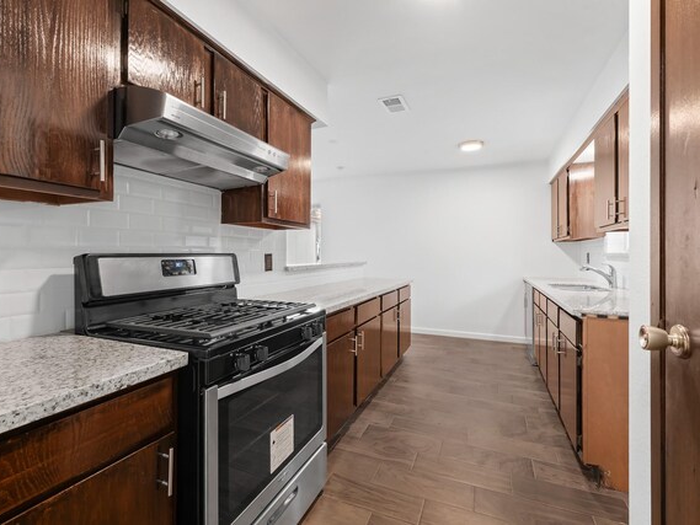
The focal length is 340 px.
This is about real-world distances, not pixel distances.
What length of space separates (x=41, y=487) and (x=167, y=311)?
0.86 m

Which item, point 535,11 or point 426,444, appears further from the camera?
point 426,444

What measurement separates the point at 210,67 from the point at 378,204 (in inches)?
156

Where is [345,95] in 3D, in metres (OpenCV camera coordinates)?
(-0.04, -1.33, 2.70)

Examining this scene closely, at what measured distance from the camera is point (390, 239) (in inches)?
210

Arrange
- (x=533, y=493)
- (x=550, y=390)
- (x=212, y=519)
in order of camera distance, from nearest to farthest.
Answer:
(x=212, y=519), (x=533, y=493), (x=550, y=390)

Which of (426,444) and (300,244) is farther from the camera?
(300,244)

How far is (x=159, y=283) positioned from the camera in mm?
1488

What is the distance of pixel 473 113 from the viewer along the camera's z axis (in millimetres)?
3036

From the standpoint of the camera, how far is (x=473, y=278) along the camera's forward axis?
15.8 ft

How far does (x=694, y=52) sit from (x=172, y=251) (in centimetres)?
192

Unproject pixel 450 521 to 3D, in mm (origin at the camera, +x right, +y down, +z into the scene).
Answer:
(458, 1173, 1526)

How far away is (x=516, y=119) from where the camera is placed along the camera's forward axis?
3157mm

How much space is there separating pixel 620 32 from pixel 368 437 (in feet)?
9.32

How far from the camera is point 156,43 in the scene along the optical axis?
133 centimetres

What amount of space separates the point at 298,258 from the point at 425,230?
7.32 feet

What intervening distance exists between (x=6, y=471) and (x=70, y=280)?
0.86 meters

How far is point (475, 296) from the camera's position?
4801mm

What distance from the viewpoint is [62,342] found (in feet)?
3.68

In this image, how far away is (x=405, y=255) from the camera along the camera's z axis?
5.24 m

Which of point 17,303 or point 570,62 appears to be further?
point 570,62

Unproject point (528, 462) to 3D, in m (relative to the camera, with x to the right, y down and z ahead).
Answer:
(1.03, 1.16, 1.94)

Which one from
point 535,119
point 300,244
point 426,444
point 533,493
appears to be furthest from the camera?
point 300,244
